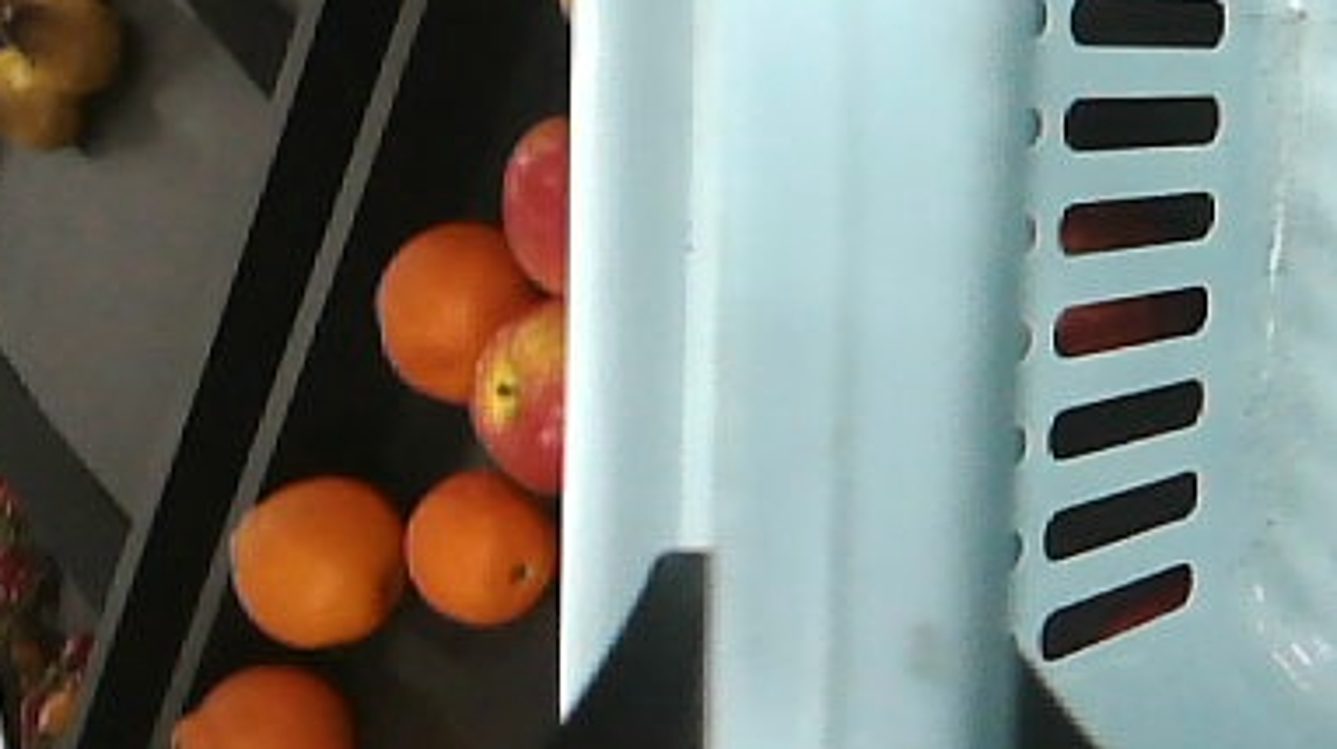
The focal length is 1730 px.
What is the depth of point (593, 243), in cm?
20.9
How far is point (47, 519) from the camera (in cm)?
125.3
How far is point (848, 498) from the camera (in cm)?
7.4
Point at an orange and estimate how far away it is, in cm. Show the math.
Location: (477, 533)
Endpoints: (423, 502), (537, 600)
Apparent size = sqrt((537 - 423)^2 + (600 - 502)^2) = 150 px
Actual size ≈ 7.4 cm
Depth = focal length * actual size / apparent size = 1730 * 7.4 / 150 = 85.3 cm
